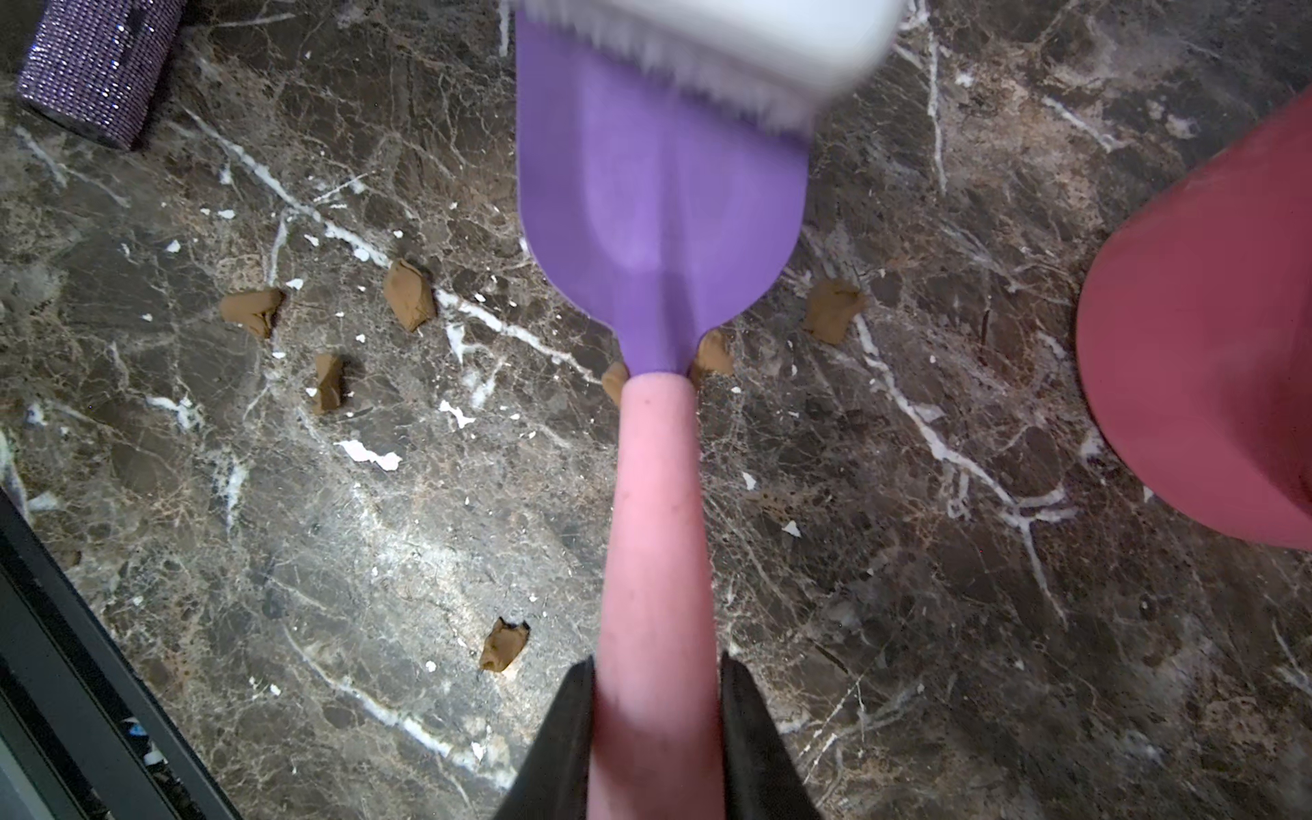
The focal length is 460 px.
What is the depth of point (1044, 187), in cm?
23.0
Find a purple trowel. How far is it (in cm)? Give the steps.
Position in the image: (663, 195)
Endpoints: (518, 167), (772, 282)
Size in the image = √((772 - 518)² + (282 - 167)²) = 279 px
Actual size ≈ 6.4 cm
Distance = focal length · actual size / size in the image = 460 · 6.4 / 279 = 10.6 cm
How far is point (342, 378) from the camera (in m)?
0.226
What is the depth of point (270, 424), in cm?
22.4
